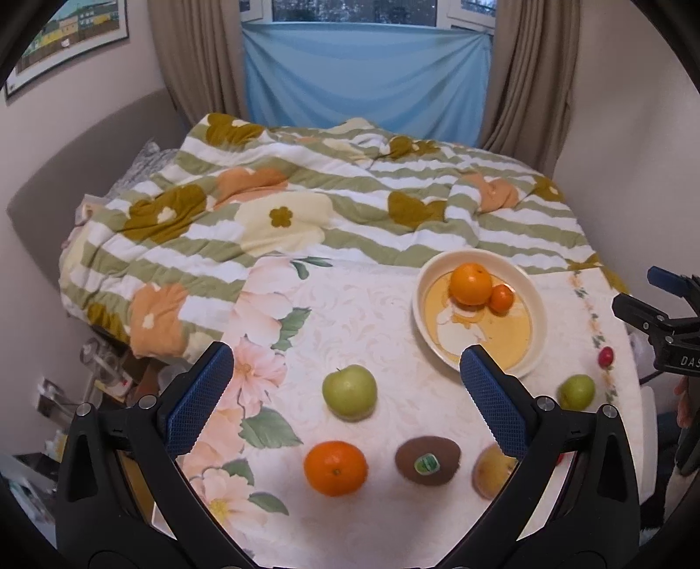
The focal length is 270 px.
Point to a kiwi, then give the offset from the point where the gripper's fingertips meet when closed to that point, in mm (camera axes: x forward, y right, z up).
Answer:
(428, 460), offset (57, 71, -138)

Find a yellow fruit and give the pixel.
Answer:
(492,475)

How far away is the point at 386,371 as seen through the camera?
29.0cm

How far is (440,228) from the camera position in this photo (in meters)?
0.642

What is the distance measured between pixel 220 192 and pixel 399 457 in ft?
2.878

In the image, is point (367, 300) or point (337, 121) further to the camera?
point (337, 121)

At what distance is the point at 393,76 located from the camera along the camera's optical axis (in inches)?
44.94

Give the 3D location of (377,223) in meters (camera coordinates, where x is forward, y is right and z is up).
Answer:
(0.746, 0.082, 0.124)

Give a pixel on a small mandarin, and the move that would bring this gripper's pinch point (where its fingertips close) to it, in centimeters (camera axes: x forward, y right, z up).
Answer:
(501, 298), offset (18.2, 20.2, -0.6)

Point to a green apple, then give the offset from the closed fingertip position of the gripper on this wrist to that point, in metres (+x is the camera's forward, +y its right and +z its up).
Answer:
(349, 390), offset (0.102, 0.001, -0.079)

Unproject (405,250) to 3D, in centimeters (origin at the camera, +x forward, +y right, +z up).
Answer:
(64.4, 13.8, 4.2)

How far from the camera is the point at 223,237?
70.3 cm

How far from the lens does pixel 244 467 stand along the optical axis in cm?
21.1

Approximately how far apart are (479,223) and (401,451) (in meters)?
0.743

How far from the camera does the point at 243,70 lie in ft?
3.388

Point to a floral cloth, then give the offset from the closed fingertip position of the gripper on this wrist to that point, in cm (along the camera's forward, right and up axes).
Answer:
(350,324), offset (20.2, 0.3, -3.6)

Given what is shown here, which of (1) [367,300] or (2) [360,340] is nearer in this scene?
(2) [360,340]

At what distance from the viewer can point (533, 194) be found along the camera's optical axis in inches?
34.36

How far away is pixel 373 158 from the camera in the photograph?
39.98 inches

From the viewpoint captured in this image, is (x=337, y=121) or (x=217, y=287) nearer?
(x=217, y=287)

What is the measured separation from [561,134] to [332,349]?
1.493 meters

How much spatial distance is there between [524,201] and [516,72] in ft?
2.309

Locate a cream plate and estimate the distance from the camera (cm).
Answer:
(536, 302), 31.5 cm
